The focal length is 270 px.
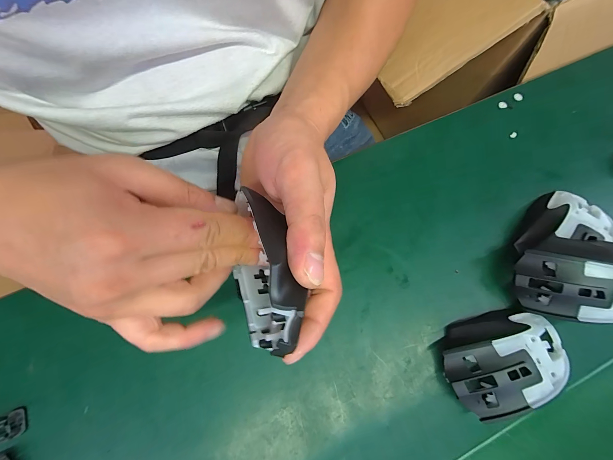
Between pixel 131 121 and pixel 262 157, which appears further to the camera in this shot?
pixel 131 121

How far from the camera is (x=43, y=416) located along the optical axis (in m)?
0.226

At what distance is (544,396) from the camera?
8.17 inches

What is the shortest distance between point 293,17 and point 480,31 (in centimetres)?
22.6

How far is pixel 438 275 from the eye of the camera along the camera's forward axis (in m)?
0.272

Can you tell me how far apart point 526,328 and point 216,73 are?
35.6 cm

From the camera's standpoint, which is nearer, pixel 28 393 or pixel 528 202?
pixel 28 393

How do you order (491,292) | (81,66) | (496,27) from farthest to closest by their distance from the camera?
1. (496,27)
2. (491,292)
3. (81,66)

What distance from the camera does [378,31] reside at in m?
0.243

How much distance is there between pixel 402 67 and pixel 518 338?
334mm

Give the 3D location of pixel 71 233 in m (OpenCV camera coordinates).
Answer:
(-0.111, 0.002, 0.125)

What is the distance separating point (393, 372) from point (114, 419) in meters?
0.246

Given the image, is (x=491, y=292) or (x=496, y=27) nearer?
(x=491, y=292)

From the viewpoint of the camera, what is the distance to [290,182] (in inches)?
5.85

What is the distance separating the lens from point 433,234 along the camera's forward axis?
0.289m

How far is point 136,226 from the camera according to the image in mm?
132

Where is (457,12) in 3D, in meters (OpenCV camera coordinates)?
(0.185, -0.265, 0.325)

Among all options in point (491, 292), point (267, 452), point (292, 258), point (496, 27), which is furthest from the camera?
point (496, 27)

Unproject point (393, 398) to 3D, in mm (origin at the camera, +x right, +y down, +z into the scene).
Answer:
(77, 149, 234)

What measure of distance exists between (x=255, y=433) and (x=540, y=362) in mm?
241

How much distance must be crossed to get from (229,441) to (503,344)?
0.243 m

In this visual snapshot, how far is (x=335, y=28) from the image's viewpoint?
245 millimetres

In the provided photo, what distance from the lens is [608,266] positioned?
0.704 feet
